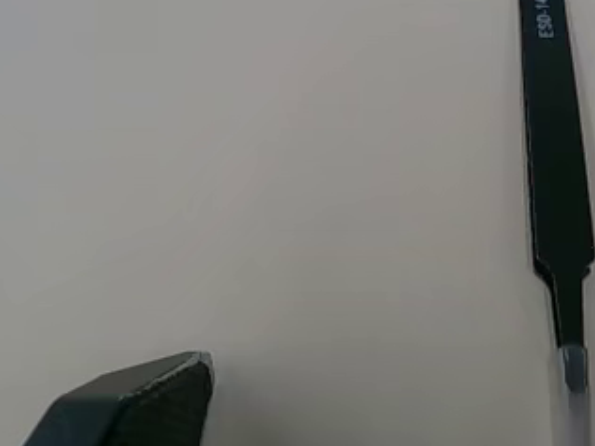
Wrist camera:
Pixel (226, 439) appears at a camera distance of 4 in.
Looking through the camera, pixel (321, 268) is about 4 in away.
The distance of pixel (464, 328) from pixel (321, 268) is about 1 in.
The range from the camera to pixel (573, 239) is 4 in.
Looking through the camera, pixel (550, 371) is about 4 in away.
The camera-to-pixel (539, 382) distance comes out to 4 in.
